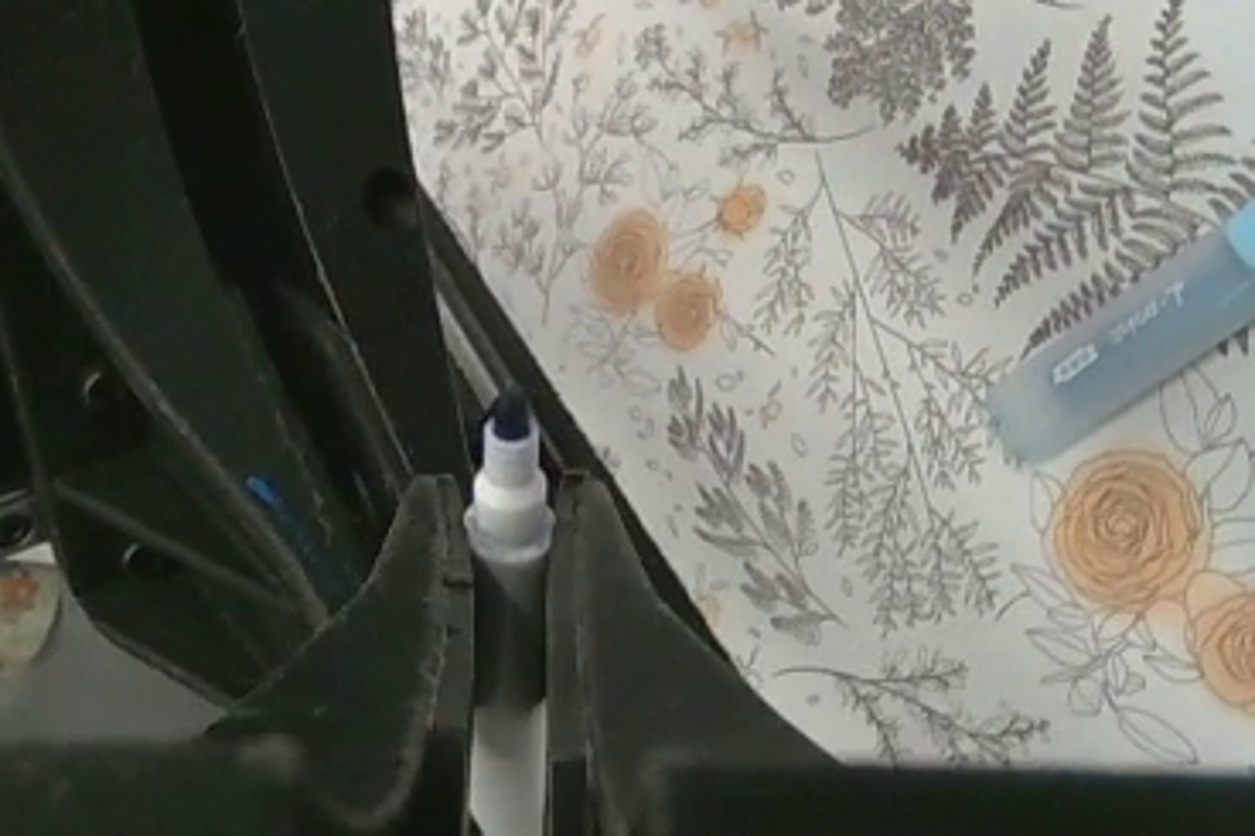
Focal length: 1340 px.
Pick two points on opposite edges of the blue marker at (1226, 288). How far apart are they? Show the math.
Actual span ≈ 2.2 cm
Edge pixels: (1196, 242), (1248, 322)
Span in pixels = √((1248 - 1196)² + (322 - 242)²) = 95 px
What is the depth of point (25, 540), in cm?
19.9
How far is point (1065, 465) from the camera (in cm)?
34.2
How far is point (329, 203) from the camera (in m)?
0.170
